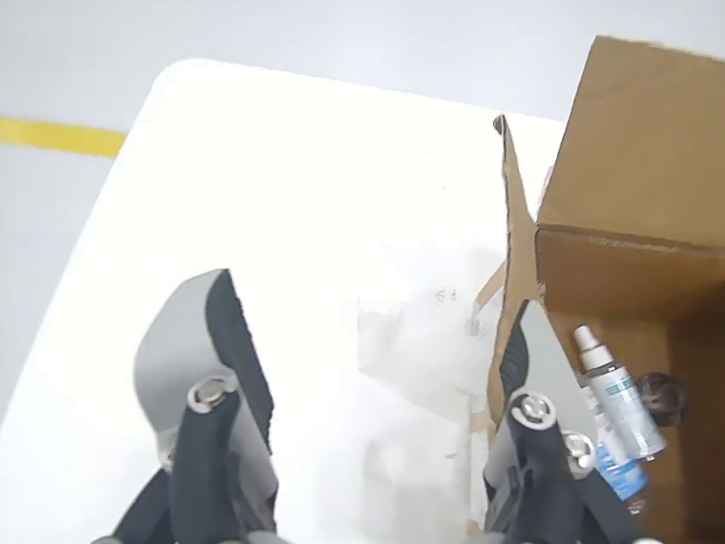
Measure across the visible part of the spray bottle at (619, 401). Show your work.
True span ≈ 13.8 cm
Endpoints: (580, 326), (649, 459)
Span in the image = √((649 − 580)² + (459 − 326)²) = 150 px
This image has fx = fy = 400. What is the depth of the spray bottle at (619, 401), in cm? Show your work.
Depth = focal length × true span / span in the image = 400 × 13.8 / 150 = 36.8 cm
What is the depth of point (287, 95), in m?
0.516
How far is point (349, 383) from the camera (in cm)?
40.4
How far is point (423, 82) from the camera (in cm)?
138.5
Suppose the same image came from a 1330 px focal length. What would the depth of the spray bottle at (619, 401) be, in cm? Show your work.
Depth = focal length × true span / span in the image = 1330 × 13.8 / 150 = 122.4 cm
